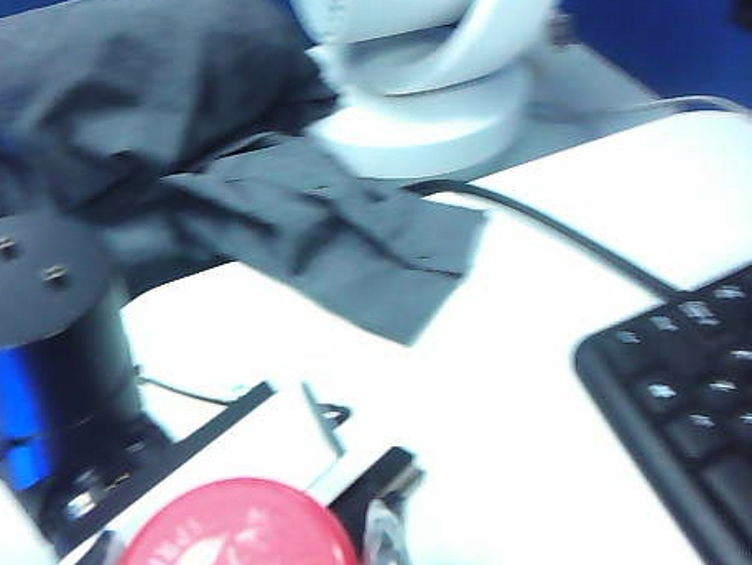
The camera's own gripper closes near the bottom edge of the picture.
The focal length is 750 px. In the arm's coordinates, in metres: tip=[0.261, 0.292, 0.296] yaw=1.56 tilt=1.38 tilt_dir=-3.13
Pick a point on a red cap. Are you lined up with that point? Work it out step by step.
Red cap: at (236, 557)
Where the gripper would land if lowered vertically: (244, 541)
Gap right in the picture ≈ 0.000 m
Gap up in the picture ≈ -0.003 m
Picture right, in the arm's axes = (cos(yaw), sin(yaw)) = (cos(1.56), sin(1.56)) = (0.011, 1.000)
Picture up, in the arm's axes = (-sin(yaw), cos(yaw)) = (-1.000, 0.011)
Move = gap right × picture right + gap up × picture up = 0.000 × (0.011, 1.000) + (-0.003) × (-1.000, 0.011) = (0.003, 0.000) m
Goal = tip + move = (0.261, 0.292) + (0.003, 0.000) = (0.264, 0.292) m
Distance to move = √(0.003² + 0.000²) = 0.003 m
Lined up (within 0.02 m)? 0.003 < 0.02, so yes
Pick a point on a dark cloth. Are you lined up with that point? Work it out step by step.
Dark cloth: at (142, 88)
Where the gripper would land if lowered vertically: (244, 541)
Gap right in the picture ≈ -0.116 m
Gap up in the picture ≈ 0.352 m
Picture right, in the arm's axes = (cos(yaw), sin(yaw)) = (cos(1.56), sin(1.56)) = (0.011, 1.000)
Picture up, in the arm's axes = (-sin(yaw), cos(yaw)) = (-1.000, 0.011)
Move = gap right × picture right + gap up × picture up = -0.116 × (0.011, 1.000) + 0.352 × (-1.000, 0.011) = (-0.353, -0.112) m
Goal = tip + move = (0.261, 0.292) + (-0.353, -0.112) = (-0.092, 0.180) m
Distance to move = √((-0.353)² + (-0.112)²) = 0.370 m
Lined up (within 0.02 m)? 0.370 ≥ 0.02, so no
